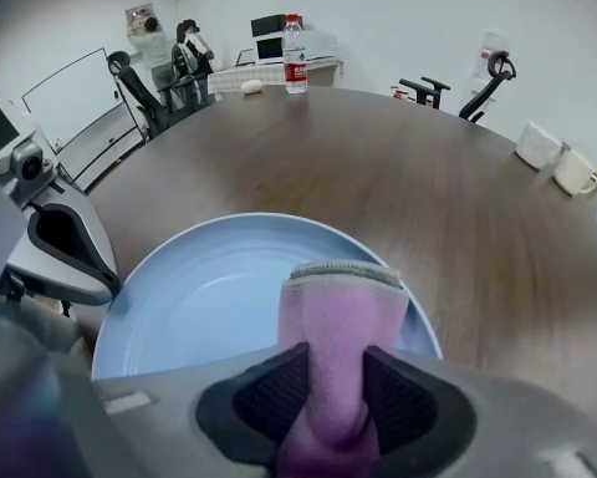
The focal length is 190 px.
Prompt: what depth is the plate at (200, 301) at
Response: 5.9 inches

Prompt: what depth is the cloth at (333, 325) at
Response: 4.0 inches

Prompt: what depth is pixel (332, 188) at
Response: 8.7 inches

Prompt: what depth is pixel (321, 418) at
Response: 3.4 inches

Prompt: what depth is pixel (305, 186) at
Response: 9.0 inches

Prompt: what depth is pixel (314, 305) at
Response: 4.4 inches

